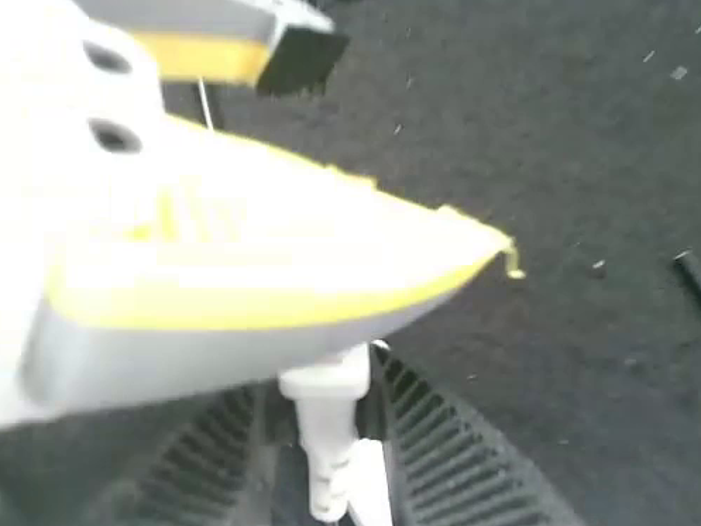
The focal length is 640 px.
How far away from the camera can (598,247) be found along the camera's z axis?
0.202m

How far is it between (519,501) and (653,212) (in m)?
0.152

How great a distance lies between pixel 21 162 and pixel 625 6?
237mm

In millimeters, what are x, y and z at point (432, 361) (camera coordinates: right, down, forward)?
(24, 29, 185)

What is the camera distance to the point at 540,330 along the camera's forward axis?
0.627ft

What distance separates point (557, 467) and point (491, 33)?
14.4 centimetres

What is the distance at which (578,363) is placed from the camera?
0.622 feet

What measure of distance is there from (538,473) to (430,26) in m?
0.169

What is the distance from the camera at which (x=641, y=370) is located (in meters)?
0.191

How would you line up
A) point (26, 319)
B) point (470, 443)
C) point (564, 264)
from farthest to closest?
point (564, 264), point (470, 443), point (26, 319)

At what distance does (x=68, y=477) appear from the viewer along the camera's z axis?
0.164m

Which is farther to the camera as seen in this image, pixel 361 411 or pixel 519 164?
pixel 519 164

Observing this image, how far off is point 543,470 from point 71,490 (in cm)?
12.6

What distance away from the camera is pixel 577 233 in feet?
0.664

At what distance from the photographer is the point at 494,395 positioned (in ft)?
0.602

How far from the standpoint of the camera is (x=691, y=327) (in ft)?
0.647

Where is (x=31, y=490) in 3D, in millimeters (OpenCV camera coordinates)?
(-79, 57, 162)

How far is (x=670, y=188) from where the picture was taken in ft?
0.694

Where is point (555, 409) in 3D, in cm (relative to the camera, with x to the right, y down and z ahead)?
(6.0, 4.3, 18.4)

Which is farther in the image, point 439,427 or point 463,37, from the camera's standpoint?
point 463,37

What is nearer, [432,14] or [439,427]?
[439,427]

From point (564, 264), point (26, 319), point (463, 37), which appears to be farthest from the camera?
point (463, 37)
